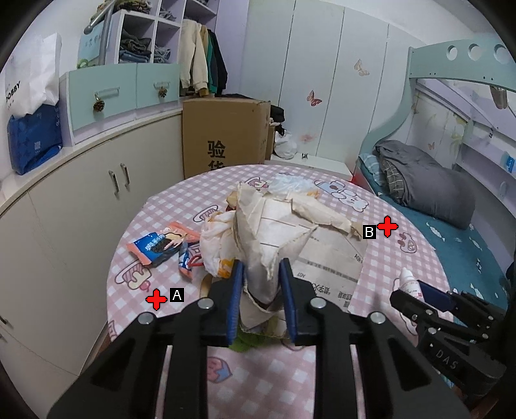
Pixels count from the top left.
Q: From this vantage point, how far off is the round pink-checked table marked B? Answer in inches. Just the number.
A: 13
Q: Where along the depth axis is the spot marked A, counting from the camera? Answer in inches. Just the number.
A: 7
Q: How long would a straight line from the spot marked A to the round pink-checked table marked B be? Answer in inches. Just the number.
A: 16
